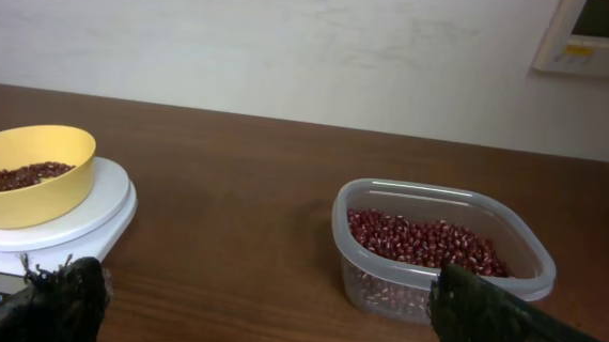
Distance, please: fingertips to the bowl @ x=15, y=148.
roughly 35.9 cm
